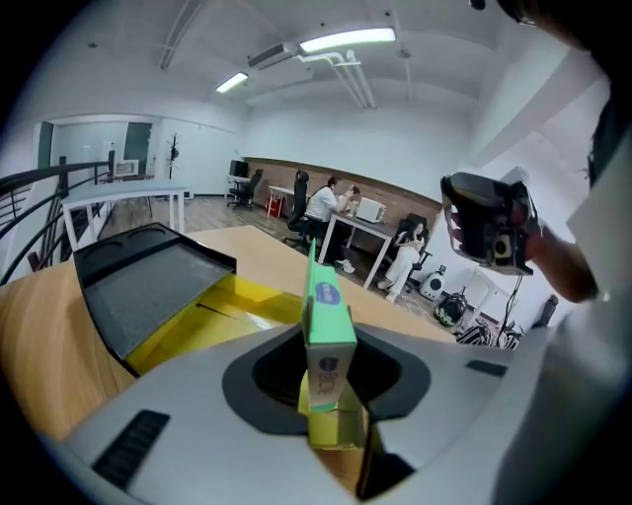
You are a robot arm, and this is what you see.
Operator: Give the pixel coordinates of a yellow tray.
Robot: <202, 318>
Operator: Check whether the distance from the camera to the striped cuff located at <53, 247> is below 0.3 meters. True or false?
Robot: No striped cuff visible
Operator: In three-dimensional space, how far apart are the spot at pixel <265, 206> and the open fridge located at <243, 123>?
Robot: No open fridge in this image
